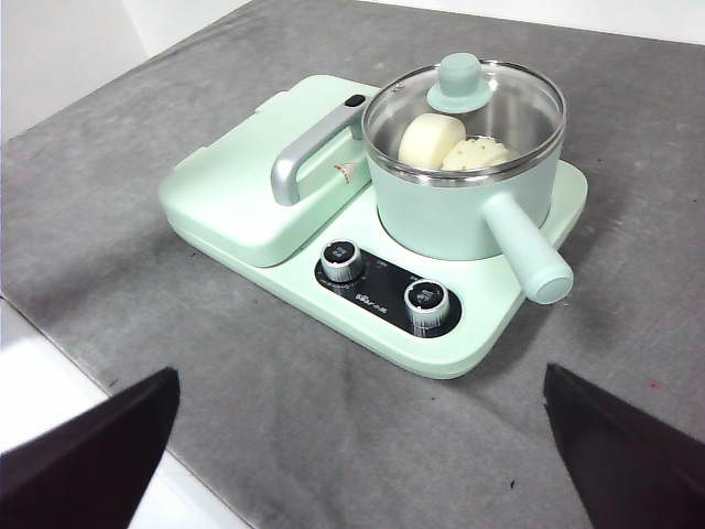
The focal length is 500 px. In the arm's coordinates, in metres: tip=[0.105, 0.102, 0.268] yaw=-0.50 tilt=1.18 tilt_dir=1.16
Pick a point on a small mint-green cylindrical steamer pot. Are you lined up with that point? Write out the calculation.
Small mint-green cylindrical steamer pot: pixel (486, 212)
Spot straight below the gripper: below the image
Error right in the image ~ 0.063 m
Error up in the image ~ 0.214 m
Image right, in the arm's axes = (cos(yaw), sin(yaw)) = (cos(-0.50), sin(-0.50)) = (0.878, -0.479)
Image up, in the arm's axes = (-sin(yaw), cos(yaw)) = (0.479, 0.878)
Move = error right * image right + error up * image up = 0.063 * (0.878, -0.479) + 0.214 * (0.479, 0.878) = (0.158, 0.158) m
Target = tip + move = (0.105, 0.102) + (0.158, 0.158) = (0.263, 0.260) m
Distance to move = sqrt(0.158**2 + 0.158**2) = 0.223 m
Lined up (within 0.02 m)? 0.223 >= 0.02, so no
